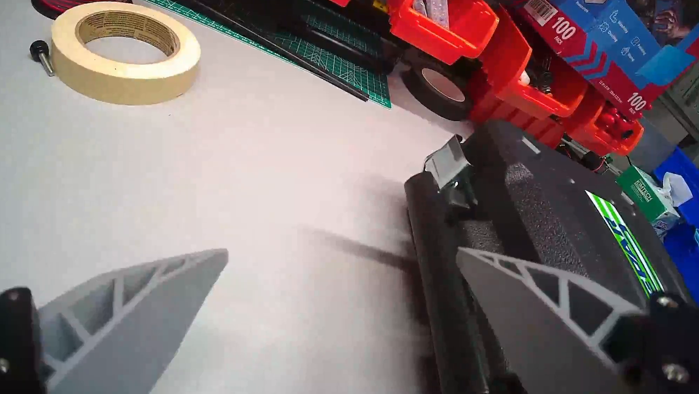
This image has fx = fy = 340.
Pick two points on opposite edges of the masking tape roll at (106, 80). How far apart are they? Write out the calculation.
Physical size ≈ 10.5 cm
Edge pixels: (53, 46), (198, 60)
Size in pixels = √((198 − 53)² + (60 − 46)²) = 146 px
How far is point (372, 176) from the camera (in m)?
0.31
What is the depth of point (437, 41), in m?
0.36
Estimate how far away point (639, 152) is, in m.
0.64
